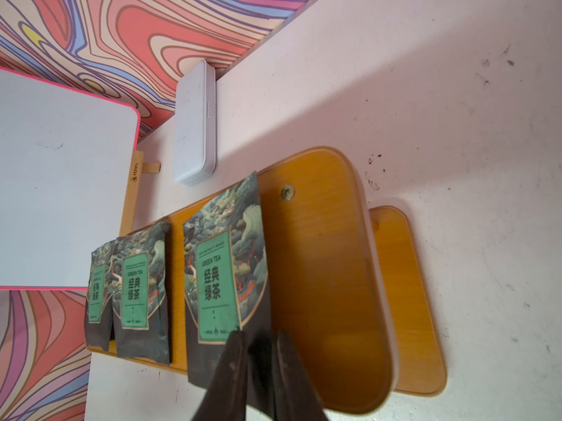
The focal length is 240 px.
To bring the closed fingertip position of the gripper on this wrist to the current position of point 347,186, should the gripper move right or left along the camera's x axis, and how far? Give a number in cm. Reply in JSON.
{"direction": "right", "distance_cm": 3.3}

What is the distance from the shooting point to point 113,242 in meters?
0.214

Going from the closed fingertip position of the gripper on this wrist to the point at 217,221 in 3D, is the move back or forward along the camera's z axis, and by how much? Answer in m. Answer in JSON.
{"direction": "forward", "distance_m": 0.032}

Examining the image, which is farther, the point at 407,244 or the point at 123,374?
the point at 123,374

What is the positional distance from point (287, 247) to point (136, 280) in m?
0.131

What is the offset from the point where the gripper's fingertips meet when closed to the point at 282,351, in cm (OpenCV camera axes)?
(0.7, -0.7, -1.6)

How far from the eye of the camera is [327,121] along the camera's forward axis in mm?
276

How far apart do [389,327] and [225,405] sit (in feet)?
0.192

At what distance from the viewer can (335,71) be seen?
28.1 cm

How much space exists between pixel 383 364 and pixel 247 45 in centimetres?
45.8

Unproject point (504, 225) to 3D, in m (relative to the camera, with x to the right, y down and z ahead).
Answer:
(0.157, 0.010, 0.179)

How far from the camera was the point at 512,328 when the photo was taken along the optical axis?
169 millimetres

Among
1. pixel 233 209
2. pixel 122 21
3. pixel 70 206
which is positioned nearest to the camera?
pixel 233 209

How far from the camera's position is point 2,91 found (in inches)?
14.85

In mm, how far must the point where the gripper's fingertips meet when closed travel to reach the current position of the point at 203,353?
48

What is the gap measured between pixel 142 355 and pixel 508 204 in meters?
0.278

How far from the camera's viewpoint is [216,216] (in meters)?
0.128

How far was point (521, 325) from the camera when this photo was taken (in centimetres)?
16.7

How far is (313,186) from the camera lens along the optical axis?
10.6cm

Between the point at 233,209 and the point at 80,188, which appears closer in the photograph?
the point at 233,209

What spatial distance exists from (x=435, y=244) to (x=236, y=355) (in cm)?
18.6

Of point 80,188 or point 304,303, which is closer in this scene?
point 304,303

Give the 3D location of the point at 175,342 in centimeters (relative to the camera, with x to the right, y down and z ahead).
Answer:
(-6.7, 7.8, 14.5)

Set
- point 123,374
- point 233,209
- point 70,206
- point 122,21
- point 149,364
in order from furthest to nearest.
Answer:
point 123,374 → point 70,206 → point 122,21 → point 149,364 → point 233,209

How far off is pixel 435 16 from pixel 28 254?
0.631 meters

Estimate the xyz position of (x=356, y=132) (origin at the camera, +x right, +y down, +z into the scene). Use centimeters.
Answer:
(7.8, -7.6, 25.4)

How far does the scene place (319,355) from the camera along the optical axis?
92mm
